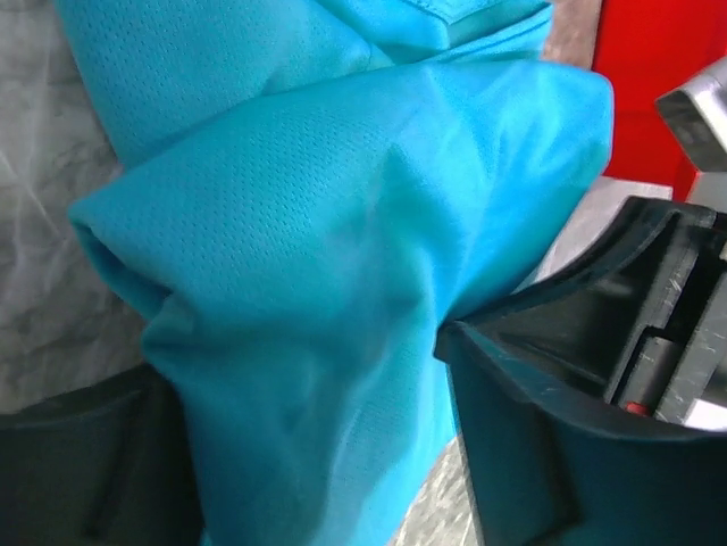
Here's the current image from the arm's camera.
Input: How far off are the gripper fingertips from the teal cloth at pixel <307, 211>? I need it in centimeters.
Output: about 5 centimetres
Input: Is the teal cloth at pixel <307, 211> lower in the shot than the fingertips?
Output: no
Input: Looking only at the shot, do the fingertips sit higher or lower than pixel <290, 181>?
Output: lower
